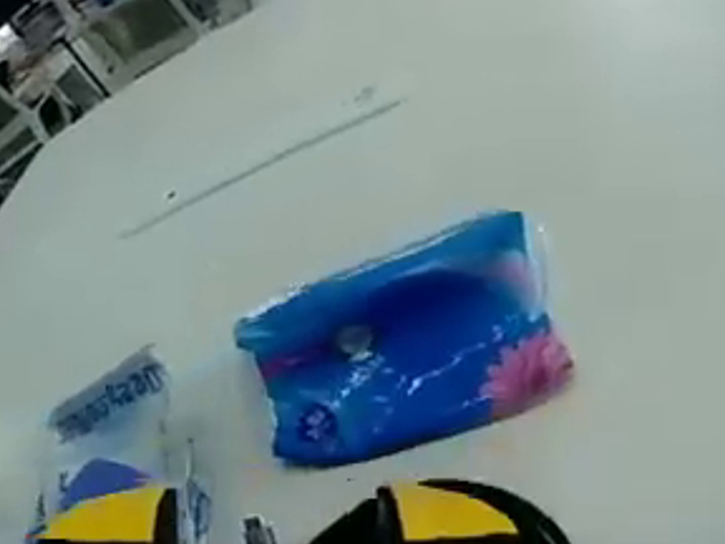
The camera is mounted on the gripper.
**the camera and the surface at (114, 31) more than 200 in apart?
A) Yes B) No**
B

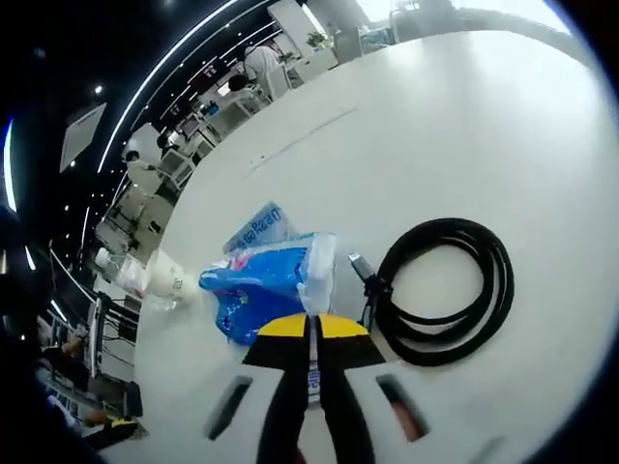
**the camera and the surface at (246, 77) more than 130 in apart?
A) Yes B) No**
B

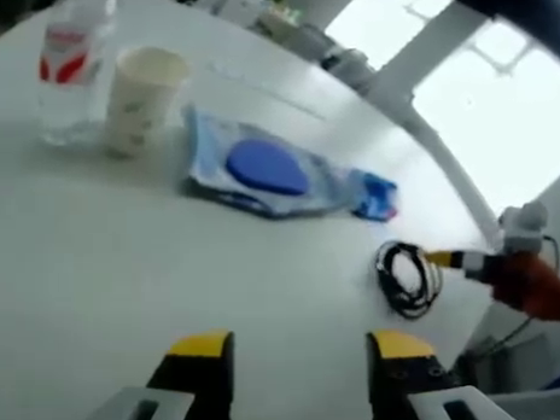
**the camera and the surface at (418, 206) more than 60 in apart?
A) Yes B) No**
B

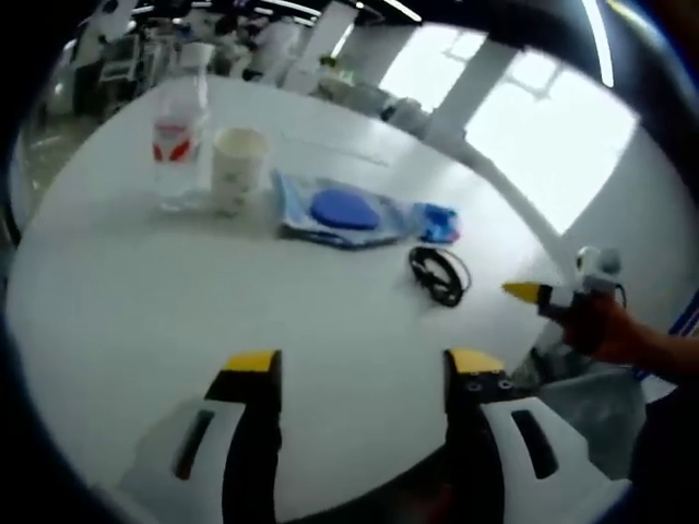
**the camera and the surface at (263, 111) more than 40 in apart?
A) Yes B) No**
B

